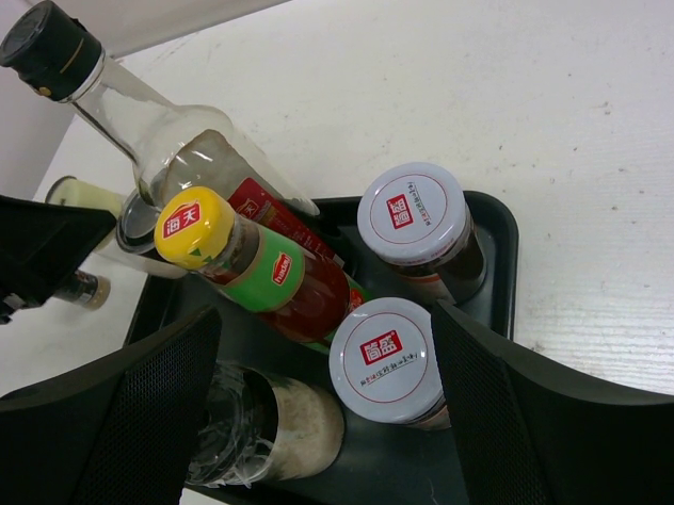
From the camera's viewpoint, is the spot at <607, 307> closer in than the spot at <46, 128>?
=> yes
the depth at the spot at <194, 100>?
=> 0.562 m
Find the depth of the spot at <273, 247>.
=> 0.193 m
Work out how far the spot at <573, 401> is from the camera's viewpoint.
=> 0.061 m
Depth to the spot at <142, 375>, please.
=> 0.091 m
From this vantage point, how far off is the spot at <531, 169>?
=> 0.314 m
